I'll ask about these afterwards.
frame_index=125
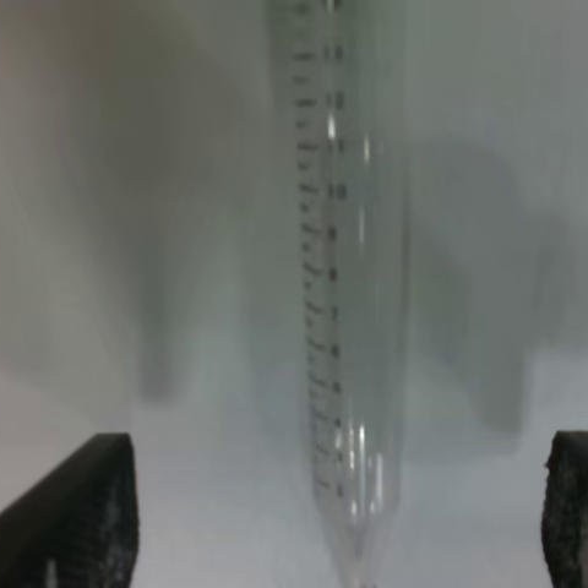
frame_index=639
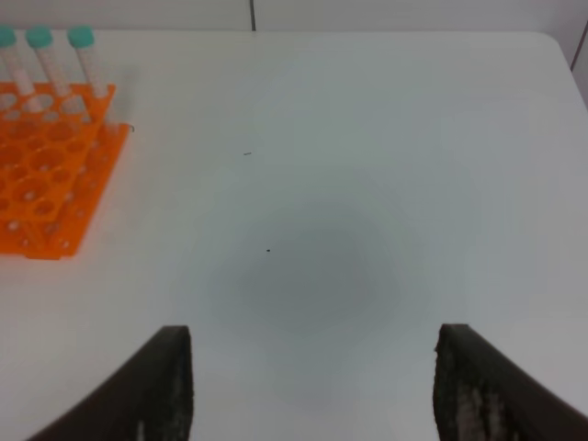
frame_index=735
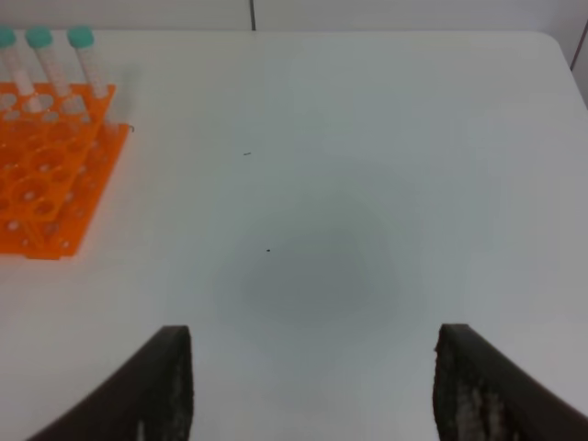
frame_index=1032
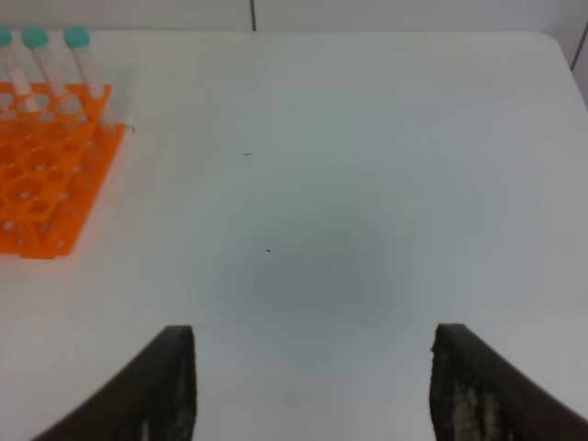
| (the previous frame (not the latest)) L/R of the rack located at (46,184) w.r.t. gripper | Left |
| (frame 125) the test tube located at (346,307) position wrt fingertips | Right 0.2 inches, then up 0.7 inches, then forward 1.0 inches |
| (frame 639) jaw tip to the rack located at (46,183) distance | 14.9 inches |
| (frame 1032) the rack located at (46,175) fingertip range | 15.1 inches |
